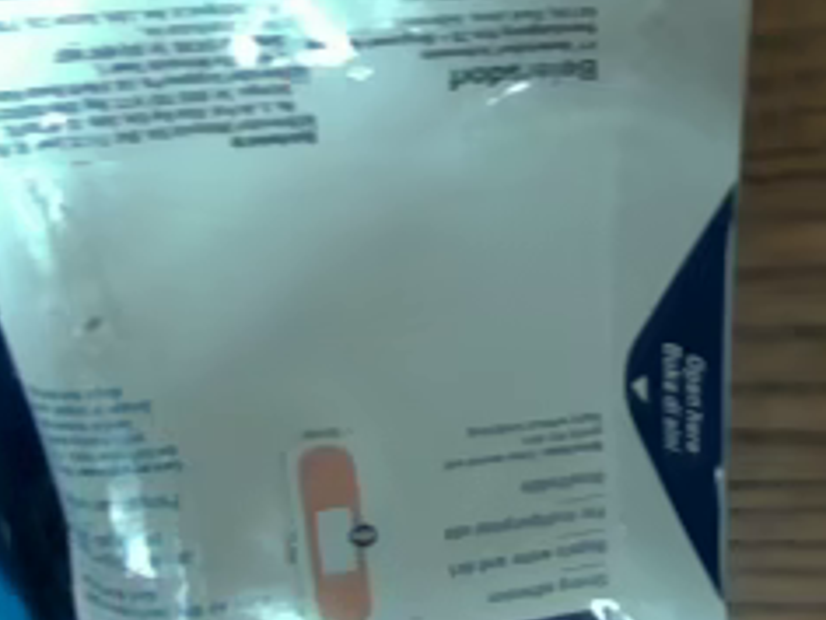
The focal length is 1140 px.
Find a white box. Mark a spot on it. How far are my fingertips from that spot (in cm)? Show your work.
Where the fingertips would meet: at (446, 573), depth ≈ 9.5 cm
White box: at (337, 120), depth ≈ 11.4 cm
Ahead = object depth − fingertip depth = 11.4 − 9.5 = 1.9 cm
Right of the fingertips ≈ -1.1 cm
Down from the fingertips ≈ -3.8 cm
Total distance = √(ahead² + right² + down²) = √(1.9² + (-1.1)² + (-3.8)²) = 4.4 cm
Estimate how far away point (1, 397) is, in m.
0.143
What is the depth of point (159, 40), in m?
0.110
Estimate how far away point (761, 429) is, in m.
0.165
